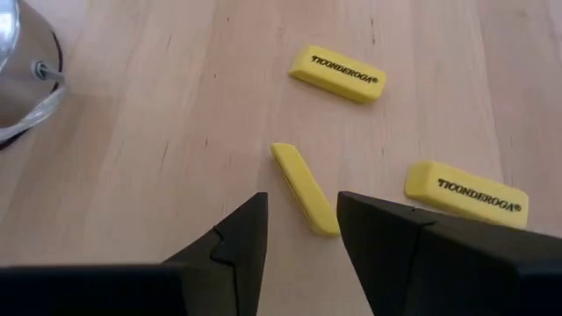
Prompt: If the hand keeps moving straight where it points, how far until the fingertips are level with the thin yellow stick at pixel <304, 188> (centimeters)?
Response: 4.1 centimeters

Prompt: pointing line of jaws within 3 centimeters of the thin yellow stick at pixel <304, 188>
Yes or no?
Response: Yes

